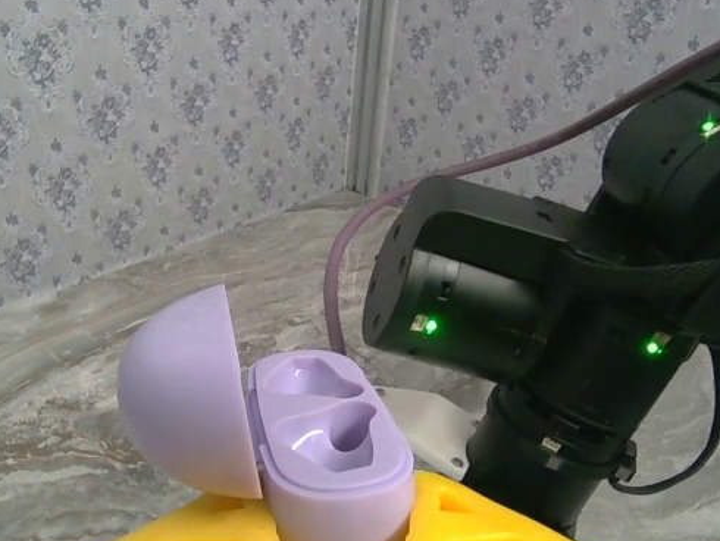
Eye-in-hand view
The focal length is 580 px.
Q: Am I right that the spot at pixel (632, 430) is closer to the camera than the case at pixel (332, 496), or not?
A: No.
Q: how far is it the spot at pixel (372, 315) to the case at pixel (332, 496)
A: About 164 millimeters.
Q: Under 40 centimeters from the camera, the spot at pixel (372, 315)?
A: Yes.
